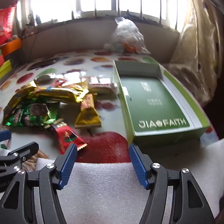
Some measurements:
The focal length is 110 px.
Input: depth check: the yellow packet at 87,113 beyond the open green box at 154,106?
1) No 2) Yes
Output: 1
Input: Q: distance between the open green box at 154,106 and the green Milo packet at 34,113?
1) 23 cm 2) 14 cm
Output: 1
Input: depth from camera for the red packet at 68,136
1) 35 cm 2) 13 cm 3) 22 cm
Output: 2
Input: What is the distance between the camera and the spot at pixel 157,86?
1) 87 cm 2) 13 cm 3) 47 cm 4) 25 cm
Output: 4
Input: Which one is farther, camera-wise: the green Milo packet at 34,113 or the spot at pixel 129,200?
1) the green Milo packet at 34,113 2) the spot at pixel 129,200
Output: 1
Input: Compute the depth of the spot at pixel 58,60 in camera coordinates.
1) 42 cm 2) 134 cm 3) 239 cm 4) 75 cm
Output: 1
Input: Between the spot at pixel 162,104 and the spot at pixel 163,85, which is nearer the lens?
1) the spot at pixel 163,85 2) the spot at pixel 162,104
Output: 2
Input: What's the distance from my viewpoint to the spot at pixel 32,70?
1) 5 cm 2) 18 cm 3) 35 cm 4) 9 cm
Output: 3
